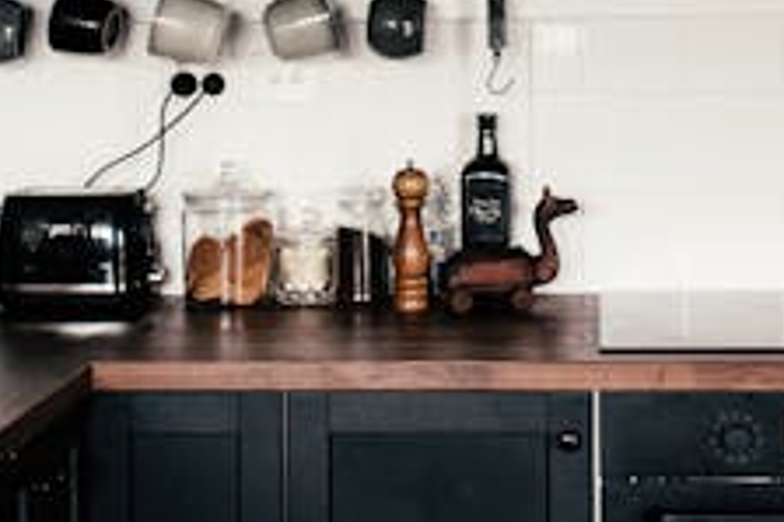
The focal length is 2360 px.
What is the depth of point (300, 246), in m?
3.76
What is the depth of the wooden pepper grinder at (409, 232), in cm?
370.9
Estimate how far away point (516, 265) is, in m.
3.61
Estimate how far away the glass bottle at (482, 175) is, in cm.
379.5
